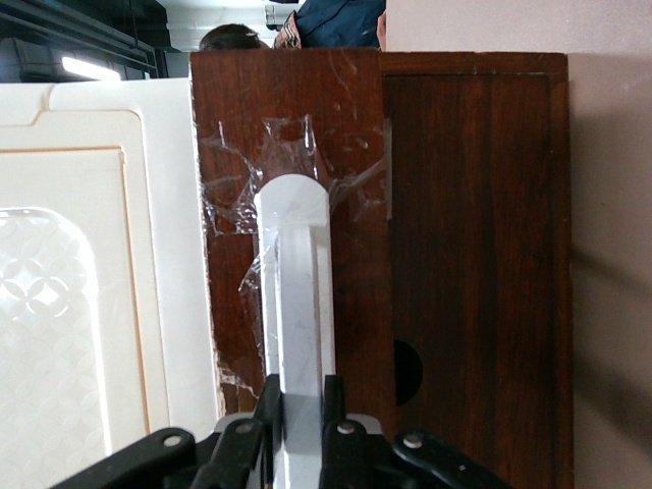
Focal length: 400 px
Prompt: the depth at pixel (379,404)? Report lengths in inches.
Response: 7.2

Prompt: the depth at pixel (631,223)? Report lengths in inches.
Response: 7.5

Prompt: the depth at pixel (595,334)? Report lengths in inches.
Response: 8.6

